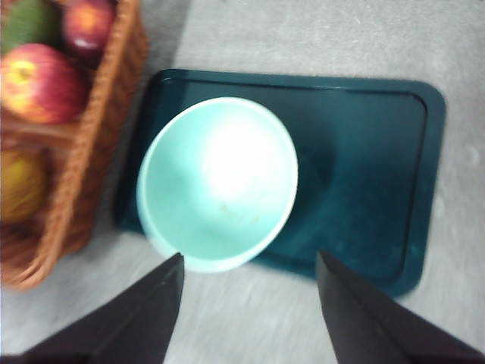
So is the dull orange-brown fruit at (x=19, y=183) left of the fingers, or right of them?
left
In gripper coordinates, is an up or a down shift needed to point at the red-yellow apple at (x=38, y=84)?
up
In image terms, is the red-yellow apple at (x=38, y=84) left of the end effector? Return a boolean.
true
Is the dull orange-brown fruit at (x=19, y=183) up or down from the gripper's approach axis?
down
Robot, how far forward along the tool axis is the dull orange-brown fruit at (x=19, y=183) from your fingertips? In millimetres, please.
185 millimetres
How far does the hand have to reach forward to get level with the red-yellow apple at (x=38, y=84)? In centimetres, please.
20.4 centimetres
